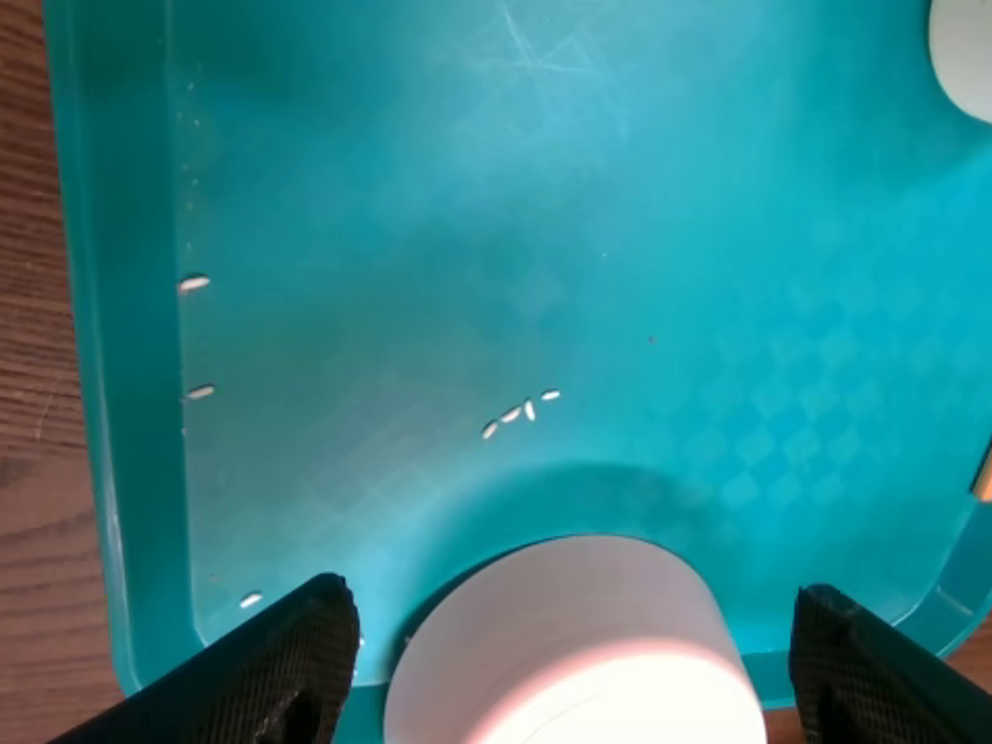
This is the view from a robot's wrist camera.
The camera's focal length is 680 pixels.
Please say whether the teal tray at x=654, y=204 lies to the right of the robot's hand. yes
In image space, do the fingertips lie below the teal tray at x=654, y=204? yes
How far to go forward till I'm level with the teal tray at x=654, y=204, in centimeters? 10.3 centimeters
